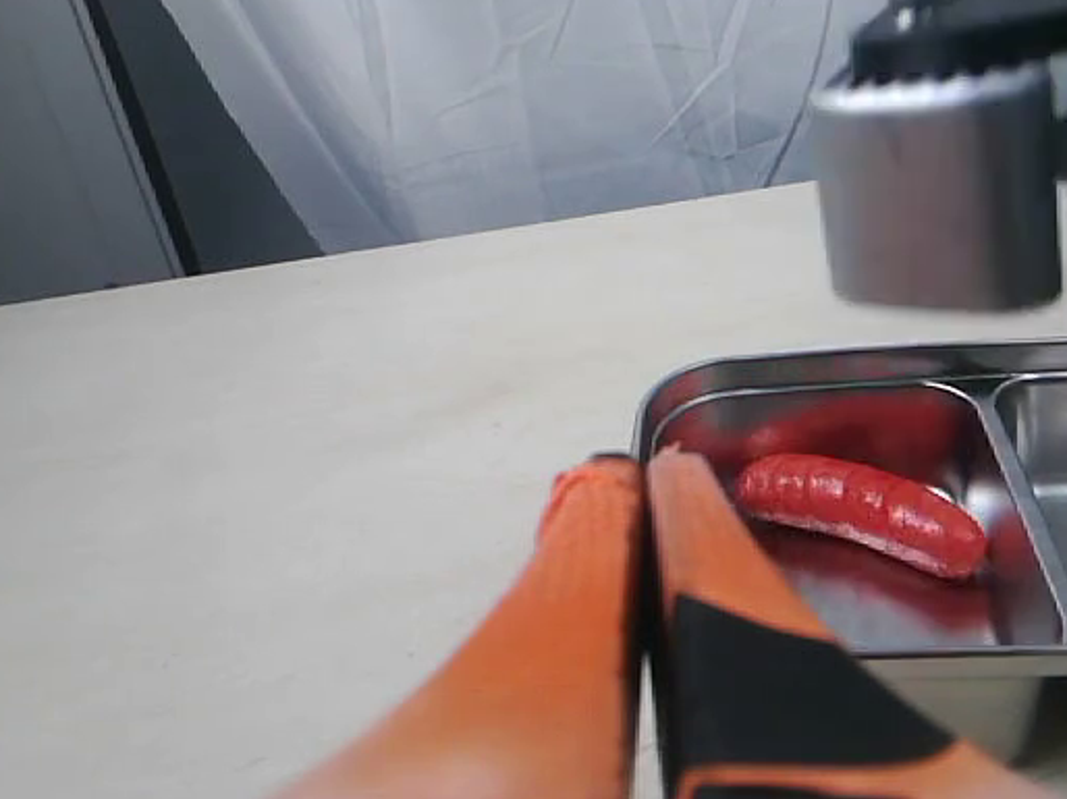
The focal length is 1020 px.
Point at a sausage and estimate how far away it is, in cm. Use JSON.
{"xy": [850, 501], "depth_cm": 38.7}
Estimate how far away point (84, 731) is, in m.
0.36
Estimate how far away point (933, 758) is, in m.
0.06
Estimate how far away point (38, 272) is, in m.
1.08
